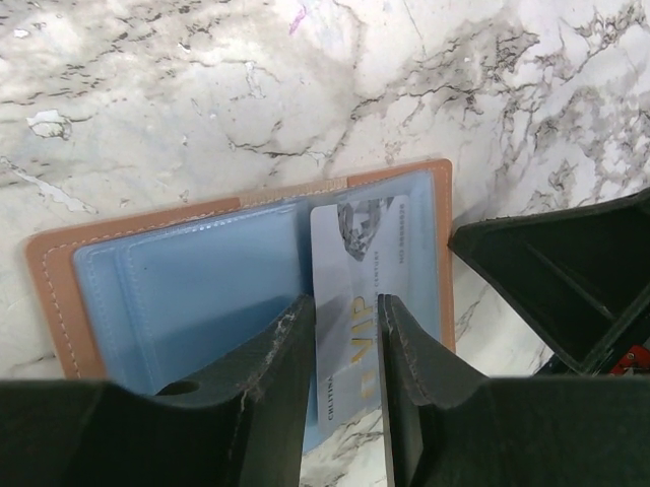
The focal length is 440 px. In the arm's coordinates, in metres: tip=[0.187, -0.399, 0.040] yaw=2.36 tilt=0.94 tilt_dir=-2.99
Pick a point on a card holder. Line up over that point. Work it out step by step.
Card holder: pixel (187, 284)
Where the gripper would land: (306, 289)
Gap right in the picture ≈ -0.046 m
Gap up in the picture ≈ 0.009 m
Picture right, in the arm's axes = (cos(yaw), sin(yaw)) = (cos(2.36), sin(2.36)) = (-0.710, 0.704)
Picture up, in the arm's axes = (-sin(yaw), cos(yaw)) = (-0.704, -0.710)
Move = gap right * picture right + gap up * picture up = -0.046 * (-0.710, 0.704) + 0.009 * (-0.704, -0.710) = (0.026, -0.039) m
Goal = tip + move = (0.187, -0.399) + (0.026, -0.039) = (0.213, -0.438) m
Length of the move = sqrt(0.026^2 + (-0.039)^2) = 0.047 m
Already lined up (within 0.02 m)? 0.047 >= 0.02, so no
